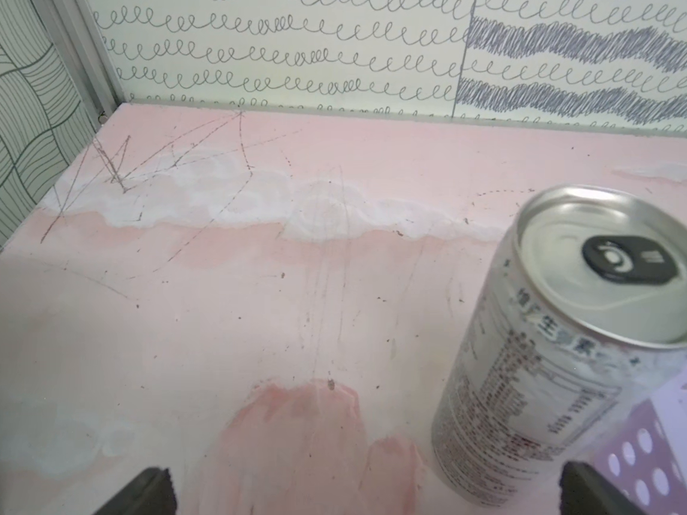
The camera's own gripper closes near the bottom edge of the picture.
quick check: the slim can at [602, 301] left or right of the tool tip Right.
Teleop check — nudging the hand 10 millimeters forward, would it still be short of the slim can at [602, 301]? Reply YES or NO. YES.
